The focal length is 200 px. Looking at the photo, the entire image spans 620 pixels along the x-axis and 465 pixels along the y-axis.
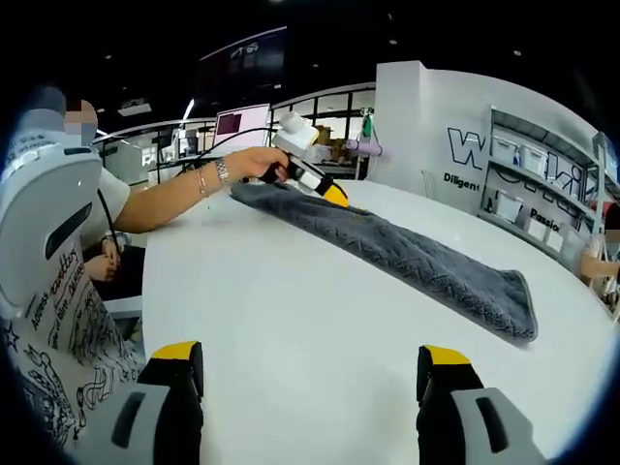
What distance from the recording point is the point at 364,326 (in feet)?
0.545

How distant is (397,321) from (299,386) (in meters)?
0.110

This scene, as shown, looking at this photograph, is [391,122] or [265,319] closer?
[265,319]

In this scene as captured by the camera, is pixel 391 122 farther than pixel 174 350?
Yes

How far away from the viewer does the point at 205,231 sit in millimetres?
320

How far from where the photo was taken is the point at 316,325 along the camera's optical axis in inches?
6.52

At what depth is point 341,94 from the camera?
3.358 meters

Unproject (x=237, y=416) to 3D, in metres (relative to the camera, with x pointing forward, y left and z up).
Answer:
(0.087, 0.044, -0.101)

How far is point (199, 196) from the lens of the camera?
1.067ft

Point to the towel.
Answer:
[417,257]

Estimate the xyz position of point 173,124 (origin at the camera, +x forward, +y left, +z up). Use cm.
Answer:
(472.2, 452.9, 411.2)

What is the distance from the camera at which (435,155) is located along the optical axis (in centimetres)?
211.3

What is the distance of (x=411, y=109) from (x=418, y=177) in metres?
0.975

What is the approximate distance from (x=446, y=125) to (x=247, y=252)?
2911 millimetres

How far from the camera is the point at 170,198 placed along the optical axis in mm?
299

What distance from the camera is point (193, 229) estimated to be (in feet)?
1.073

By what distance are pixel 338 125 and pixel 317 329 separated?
4427mm
